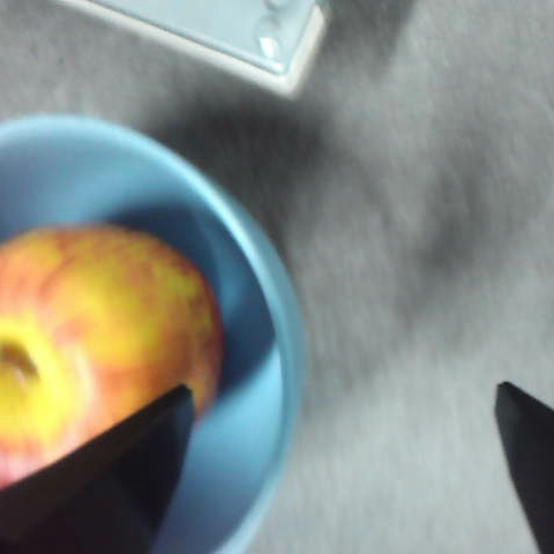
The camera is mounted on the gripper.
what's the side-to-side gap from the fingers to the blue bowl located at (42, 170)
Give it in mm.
Left: 84 millimetres

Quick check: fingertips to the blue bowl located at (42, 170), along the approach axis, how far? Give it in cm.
Approximately 4.2 centimetres

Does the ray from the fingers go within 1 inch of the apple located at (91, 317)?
No

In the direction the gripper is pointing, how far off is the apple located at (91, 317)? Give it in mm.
Approximately 6 millimetres

